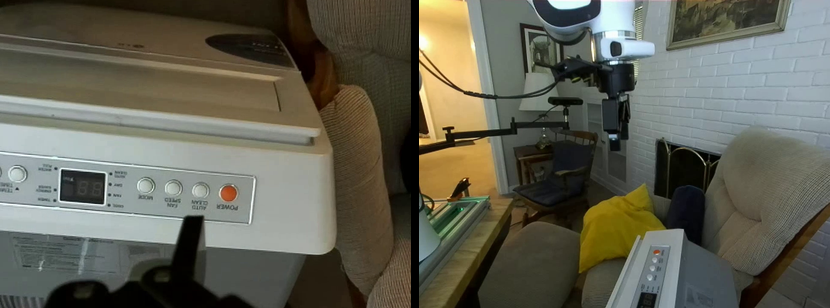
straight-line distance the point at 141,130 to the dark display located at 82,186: 0.075 metres
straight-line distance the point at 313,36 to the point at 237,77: 0.321 metres
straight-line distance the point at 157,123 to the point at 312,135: 0.148 metres
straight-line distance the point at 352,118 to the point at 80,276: 0.401 metres
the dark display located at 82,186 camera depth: 0.420 metres
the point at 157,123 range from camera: 0.424 metres
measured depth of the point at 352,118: 0.602 metres
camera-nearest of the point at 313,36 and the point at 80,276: the point at 80,276
